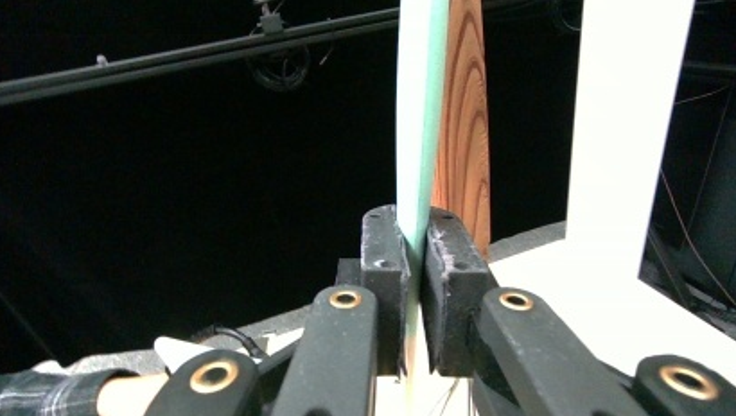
- which farther the spot at pixel x=38, y=153 or the spot at pixel x=175, y=273: spot at pixel x=175, y=273
- the spot at pixel x=630, y=124-the spot at pixel x=15, y=282 closer to camera: spot at pixel x=630, y=124
- distance from the spot at pixel x=175, y=273 to the spot at pixel x=523, y=124 (centimeters): 119.5
- how much farther the spot at pixel x=523, y=124 is than the spot at pixel x=307, y=76 (centimeters): 29.7
- depth to the spot at pixel x=153, y=121 (centimeters): 95.3
